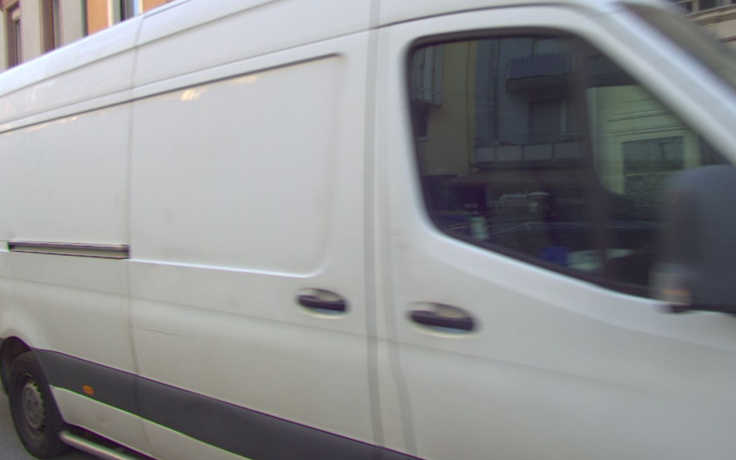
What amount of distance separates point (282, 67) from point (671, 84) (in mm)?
1383

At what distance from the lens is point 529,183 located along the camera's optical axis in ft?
5.24

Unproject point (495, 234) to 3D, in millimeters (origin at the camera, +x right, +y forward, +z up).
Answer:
(376, 1730, -13)

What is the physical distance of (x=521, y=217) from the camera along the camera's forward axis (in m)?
1.87

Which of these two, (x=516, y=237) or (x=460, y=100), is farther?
(x=460, y=100)

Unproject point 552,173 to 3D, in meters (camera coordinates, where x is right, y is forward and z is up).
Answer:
(0.54, 1.72, 0.16)

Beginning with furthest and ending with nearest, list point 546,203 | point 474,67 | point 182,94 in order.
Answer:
point 182,94 → point 474,67 → point 546,203

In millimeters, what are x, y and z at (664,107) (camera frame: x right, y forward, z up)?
(716, 1414, 289)

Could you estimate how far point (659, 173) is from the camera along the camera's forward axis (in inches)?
57.0

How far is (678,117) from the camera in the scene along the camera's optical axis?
1.42 meters

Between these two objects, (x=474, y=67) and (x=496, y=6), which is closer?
(x=496, y=6)

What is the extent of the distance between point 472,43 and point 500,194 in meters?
0.45

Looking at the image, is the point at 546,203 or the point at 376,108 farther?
the point at 376,108

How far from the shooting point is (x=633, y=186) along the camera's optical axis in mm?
1476

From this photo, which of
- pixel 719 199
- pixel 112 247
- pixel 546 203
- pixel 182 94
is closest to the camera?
pixel 719 199

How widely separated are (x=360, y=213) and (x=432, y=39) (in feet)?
2.03

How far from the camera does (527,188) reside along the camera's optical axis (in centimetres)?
172

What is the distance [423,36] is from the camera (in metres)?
1.82

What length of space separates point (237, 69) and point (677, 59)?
1504mm

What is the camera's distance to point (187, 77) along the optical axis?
2293 millimetres

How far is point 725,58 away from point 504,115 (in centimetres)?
55

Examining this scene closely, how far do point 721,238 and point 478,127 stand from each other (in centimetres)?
67

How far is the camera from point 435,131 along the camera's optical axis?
5.80 feet
